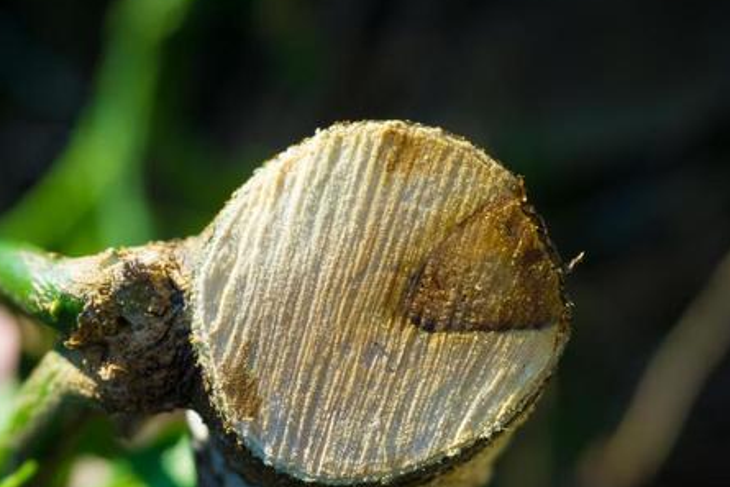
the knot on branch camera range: 17.0 cm
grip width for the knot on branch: 1.2 cm
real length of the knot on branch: 1.7 cm
